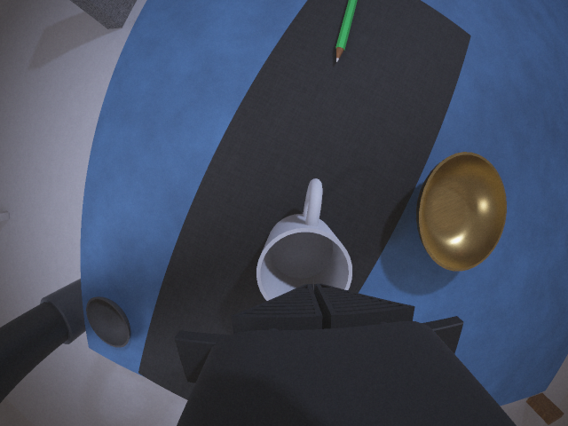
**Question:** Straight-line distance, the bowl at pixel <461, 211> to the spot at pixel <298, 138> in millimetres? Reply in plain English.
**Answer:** Straight-line distance, the bowl at pixel <461, 211> to the spot at pixel <298, 138>: 212 millimeters.

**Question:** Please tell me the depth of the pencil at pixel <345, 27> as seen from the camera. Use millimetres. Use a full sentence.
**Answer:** From where the picture was taken, the pencil at pixel <345, 27> is about 228 millimeters away.

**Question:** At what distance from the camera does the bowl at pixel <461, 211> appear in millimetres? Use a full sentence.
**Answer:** In camera coordinates, the bowl at pixel <461, 211> has a depth of 254 millimeters.

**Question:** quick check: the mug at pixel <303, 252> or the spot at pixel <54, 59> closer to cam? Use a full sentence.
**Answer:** The mug at pixel <303, 252> and the spot at pixel <54, 59> differ in depth, and the closer of them is the mug at pixel <303, 252>.

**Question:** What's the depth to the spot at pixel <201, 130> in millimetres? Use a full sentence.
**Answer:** The photo places the spot at pixel <201, 130> at a depth of 258 millimeters.

